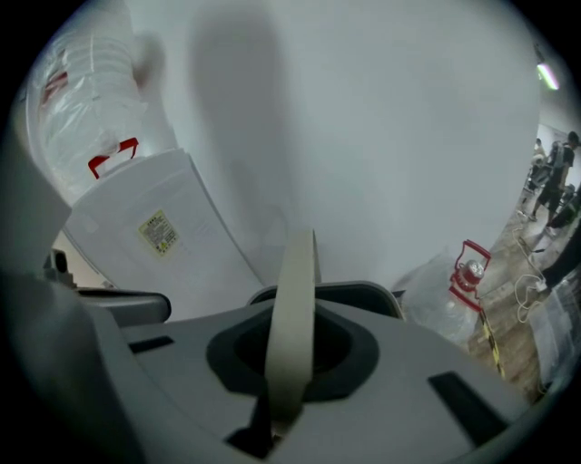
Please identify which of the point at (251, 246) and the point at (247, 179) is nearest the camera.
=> Between the point at (251, 246) and the point at (247, 179), the lens is nearest to the point at (247, 179).
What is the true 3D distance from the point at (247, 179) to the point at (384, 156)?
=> The 3D distance between the point at (247, 179) and the point at (384, 156) comes to 294 mm.
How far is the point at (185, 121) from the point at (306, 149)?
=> The Euclidean distance from the point at (185, 121) to the point at (306, 149) measures 276 mm.
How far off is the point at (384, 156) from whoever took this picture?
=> The point at (384, 156) sits 222 mm from the camera.
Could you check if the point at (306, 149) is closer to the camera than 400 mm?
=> yes
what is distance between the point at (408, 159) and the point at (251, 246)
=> A straight line from the point at (408, 159) to the point at (251, 246) would be 483 mm long.
